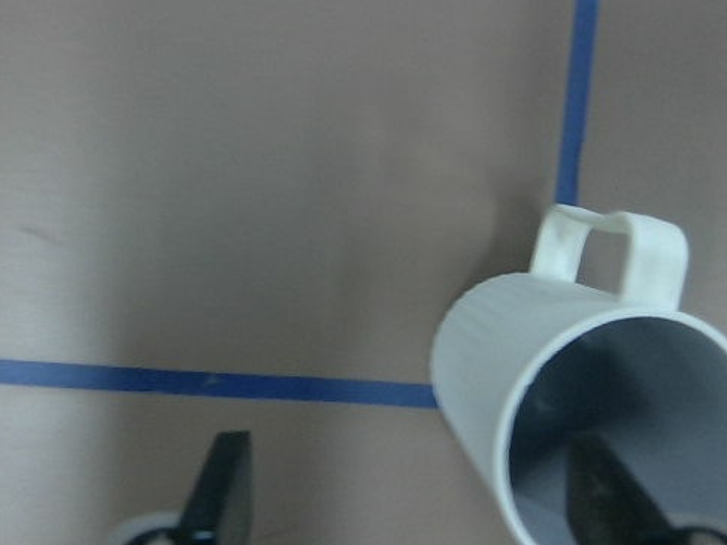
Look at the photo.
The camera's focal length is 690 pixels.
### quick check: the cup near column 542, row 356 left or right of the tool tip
Hmm, right.

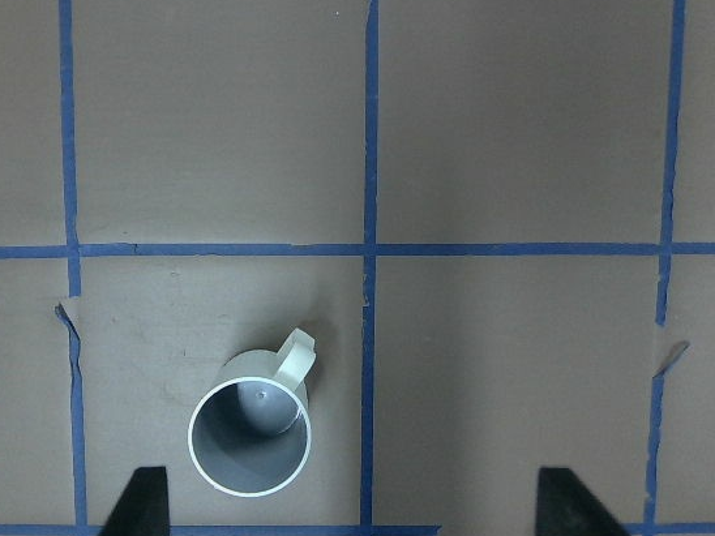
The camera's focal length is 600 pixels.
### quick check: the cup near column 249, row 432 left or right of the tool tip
Hmm, left.

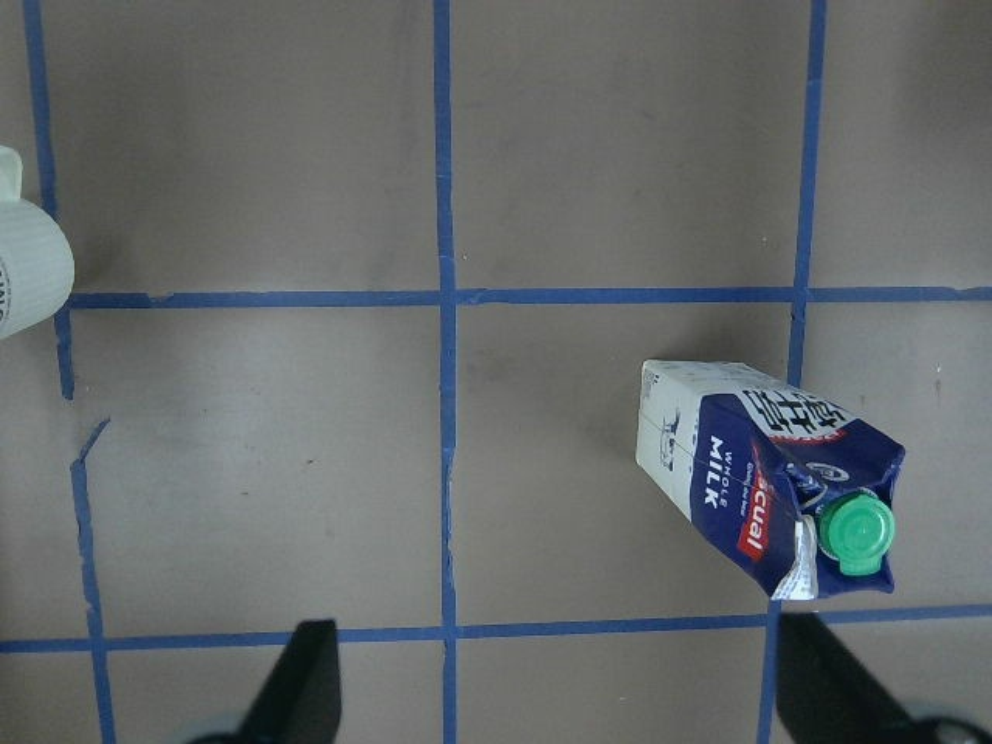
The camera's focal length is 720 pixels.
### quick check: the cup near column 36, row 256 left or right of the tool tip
Hmm, left.

